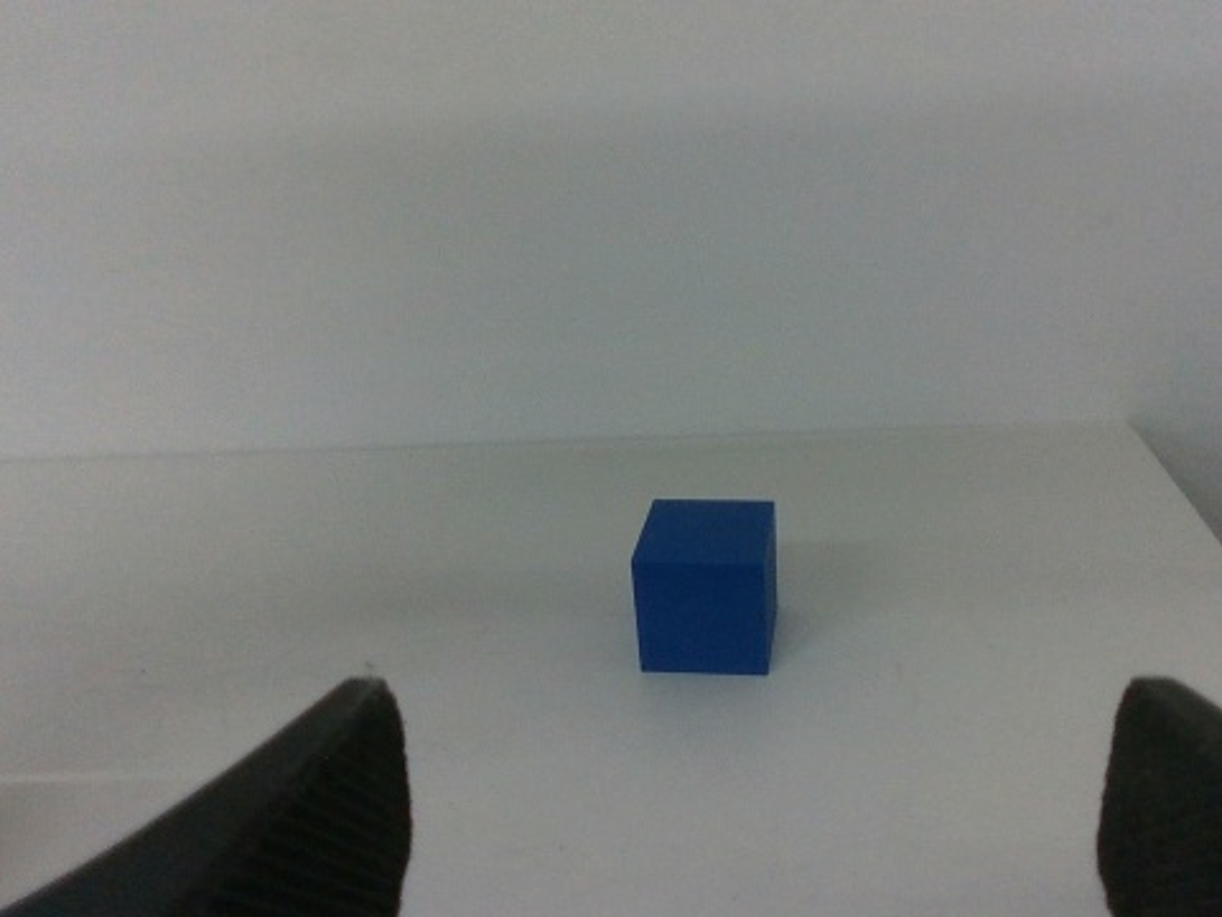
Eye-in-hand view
The real-world width of the blue cube seen at (703, 556) is close to 0.052 metres.
